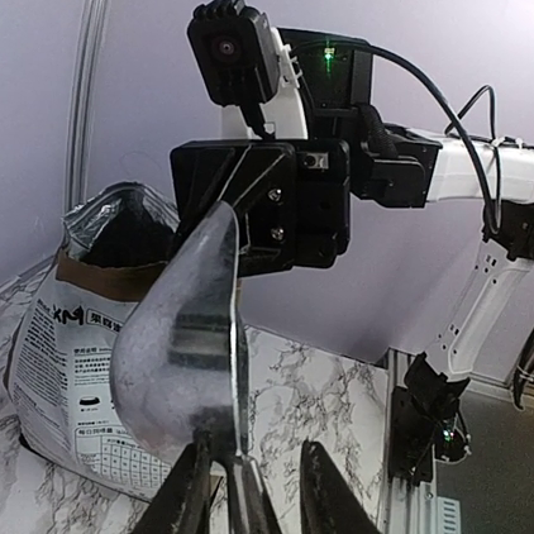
Is the bag at pixel (111,256) still farther away than 6 inches along the line the tool tip is pointing? Yes
How big is the gap between the gripper tips and the shiny metal scoop? 1.2 inches
sideways move needed to align with the bag at pixel (111,256)? 5.5 inches left
